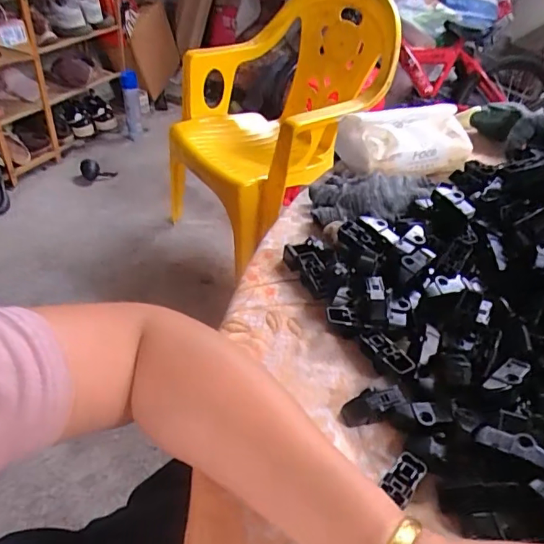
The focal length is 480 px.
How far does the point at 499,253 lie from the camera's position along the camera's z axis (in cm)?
43.2

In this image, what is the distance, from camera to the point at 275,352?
380 millimetres

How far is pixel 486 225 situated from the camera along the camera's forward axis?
1.496 ft

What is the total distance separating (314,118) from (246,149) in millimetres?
258

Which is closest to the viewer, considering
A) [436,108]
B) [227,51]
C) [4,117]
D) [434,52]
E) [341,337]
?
[341,337]

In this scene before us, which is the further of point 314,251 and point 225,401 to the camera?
point 314,251

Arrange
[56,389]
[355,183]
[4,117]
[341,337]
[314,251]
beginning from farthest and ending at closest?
[4,117]
[355,183]
[314,251]
[341,337]
[56,389]

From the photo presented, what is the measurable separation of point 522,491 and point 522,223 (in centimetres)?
25.3

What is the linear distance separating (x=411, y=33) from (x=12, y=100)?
146.2cm

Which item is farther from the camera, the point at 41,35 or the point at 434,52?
the point at 434,52

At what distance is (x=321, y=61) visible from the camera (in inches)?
57.94

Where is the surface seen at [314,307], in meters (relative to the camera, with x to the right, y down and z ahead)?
(0.036, 0.030, 0.413)

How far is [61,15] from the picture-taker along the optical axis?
1460mm

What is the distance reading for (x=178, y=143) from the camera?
1.330 meters

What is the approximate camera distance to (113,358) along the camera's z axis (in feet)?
0.974

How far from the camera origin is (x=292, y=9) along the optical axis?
143.9 centimetres

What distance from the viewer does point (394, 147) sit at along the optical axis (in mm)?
549

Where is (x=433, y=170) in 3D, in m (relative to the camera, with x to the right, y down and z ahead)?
(0.192, -0.121, 0.577)

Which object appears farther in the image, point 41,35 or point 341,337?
point 41,35

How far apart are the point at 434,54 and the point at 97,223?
1443mm

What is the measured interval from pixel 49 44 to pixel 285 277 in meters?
1.468

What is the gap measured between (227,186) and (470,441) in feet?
3.347

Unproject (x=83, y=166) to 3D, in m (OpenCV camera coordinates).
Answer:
(-0.643, -0.361, 1.658)
